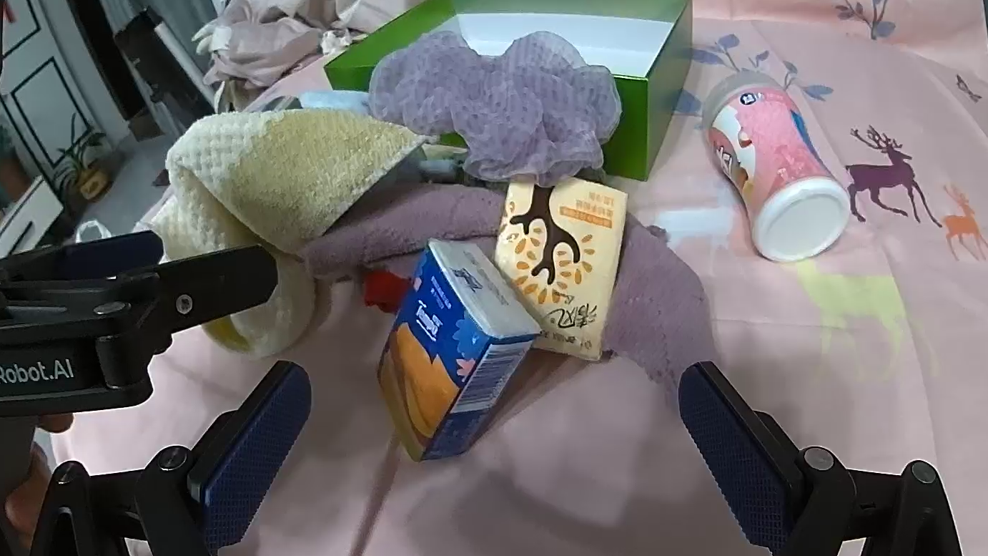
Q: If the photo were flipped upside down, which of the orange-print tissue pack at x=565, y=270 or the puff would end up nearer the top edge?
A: the orange-print tissue pack
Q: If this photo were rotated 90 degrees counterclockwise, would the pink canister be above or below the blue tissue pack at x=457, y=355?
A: above
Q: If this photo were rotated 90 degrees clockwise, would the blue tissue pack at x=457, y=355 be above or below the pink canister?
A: above
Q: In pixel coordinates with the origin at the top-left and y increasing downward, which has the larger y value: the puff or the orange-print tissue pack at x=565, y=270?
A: the orange-print tissue pack
